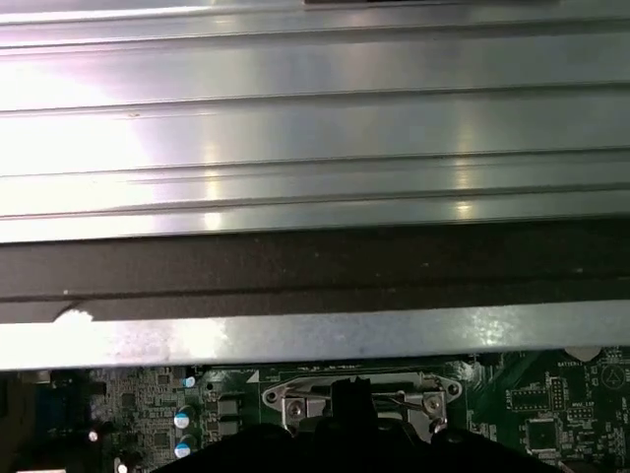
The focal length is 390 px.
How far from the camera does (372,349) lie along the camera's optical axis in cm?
5.6

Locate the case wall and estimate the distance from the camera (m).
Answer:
[315,336], 0.055 m

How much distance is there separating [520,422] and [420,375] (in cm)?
5.7

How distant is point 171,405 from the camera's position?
0.202m

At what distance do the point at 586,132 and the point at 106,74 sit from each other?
0.290 m

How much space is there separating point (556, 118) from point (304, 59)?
0.507 ft

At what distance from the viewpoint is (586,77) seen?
0.229 metres

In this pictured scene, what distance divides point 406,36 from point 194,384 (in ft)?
0.768

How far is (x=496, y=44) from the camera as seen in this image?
23.4 cm

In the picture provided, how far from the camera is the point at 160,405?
0.662 feet

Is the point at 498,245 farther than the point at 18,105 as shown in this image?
No

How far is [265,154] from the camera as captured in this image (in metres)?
0.233

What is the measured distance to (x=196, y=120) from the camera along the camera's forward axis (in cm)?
23.6

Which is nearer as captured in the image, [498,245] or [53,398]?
[498,245]

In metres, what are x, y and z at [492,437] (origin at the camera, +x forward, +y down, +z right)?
(0.199, 0.100, 0.093)

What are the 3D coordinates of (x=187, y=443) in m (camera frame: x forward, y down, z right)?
(0.196, 0.101, -0.064)

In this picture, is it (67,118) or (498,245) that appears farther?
(67,118)

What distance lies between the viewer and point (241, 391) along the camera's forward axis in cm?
20.2
